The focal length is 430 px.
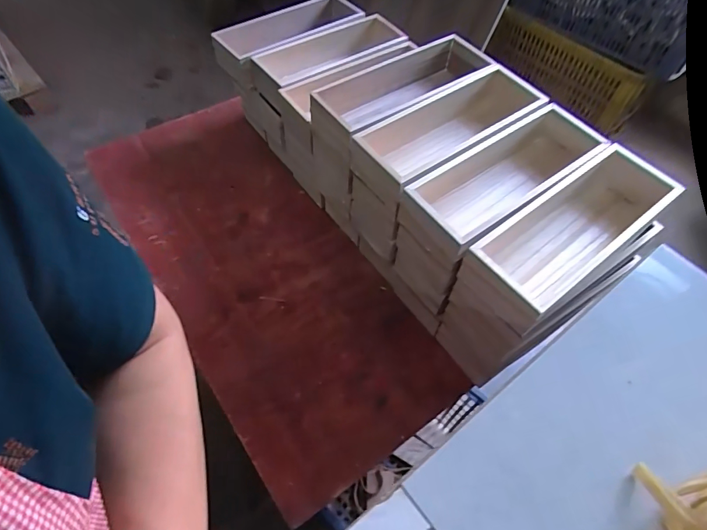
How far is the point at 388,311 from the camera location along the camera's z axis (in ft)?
2.296

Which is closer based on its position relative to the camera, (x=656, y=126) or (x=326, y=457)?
(x=326, y=457)

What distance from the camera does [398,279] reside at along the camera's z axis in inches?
26.79

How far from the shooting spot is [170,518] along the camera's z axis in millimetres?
268

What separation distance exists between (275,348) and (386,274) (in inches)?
8.37

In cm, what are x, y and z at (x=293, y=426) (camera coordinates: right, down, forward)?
(-8.4, 22.6, 60.3)

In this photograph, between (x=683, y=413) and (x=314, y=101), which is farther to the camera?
(x=314, y=101)

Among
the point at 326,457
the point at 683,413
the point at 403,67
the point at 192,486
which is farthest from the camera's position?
the point at 403,67

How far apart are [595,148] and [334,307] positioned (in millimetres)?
435

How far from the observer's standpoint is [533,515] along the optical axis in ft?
1.140

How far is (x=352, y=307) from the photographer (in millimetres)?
700

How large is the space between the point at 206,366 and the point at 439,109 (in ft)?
1.683

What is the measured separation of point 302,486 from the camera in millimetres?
562

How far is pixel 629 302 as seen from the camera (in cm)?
43.2

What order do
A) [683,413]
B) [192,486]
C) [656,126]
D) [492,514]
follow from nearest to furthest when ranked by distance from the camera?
[192,486] < [492,514] < [683,413] < [656,126]

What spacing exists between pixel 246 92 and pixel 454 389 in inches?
25.30

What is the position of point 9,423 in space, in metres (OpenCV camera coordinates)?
(-0.143, 0.066, 0.180)

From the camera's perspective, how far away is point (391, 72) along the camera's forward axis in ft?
2.184

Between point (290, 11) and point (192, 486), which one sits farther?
point (290, 11)

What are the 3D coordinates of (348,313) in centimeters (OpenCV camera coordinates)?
(-0.8, 7.7, 69.5)

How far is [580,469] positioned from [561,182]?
1.068ft

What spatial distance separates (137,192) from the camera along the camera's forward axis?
83.1cm

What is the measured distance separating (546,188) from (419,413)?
1.141 feet
